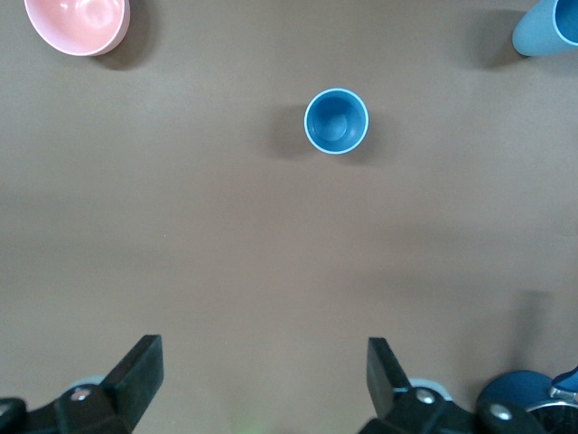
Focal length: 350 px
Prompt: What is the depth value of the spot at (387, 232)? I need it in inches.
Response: 22.3 in

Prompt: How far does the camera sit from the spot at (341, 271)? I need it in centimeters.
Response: 58.5 cm

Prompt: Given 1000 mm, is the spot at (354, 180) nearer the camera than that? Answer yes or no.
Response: yes

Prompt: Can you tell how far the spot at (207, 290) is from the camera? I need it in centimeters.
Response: 60.5 cm

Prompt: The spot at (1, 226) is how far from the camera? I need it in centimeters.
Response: 59.6 cm

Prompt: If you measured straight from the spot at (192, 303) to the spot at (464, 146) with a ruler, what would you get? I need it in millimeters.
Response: 515 mm

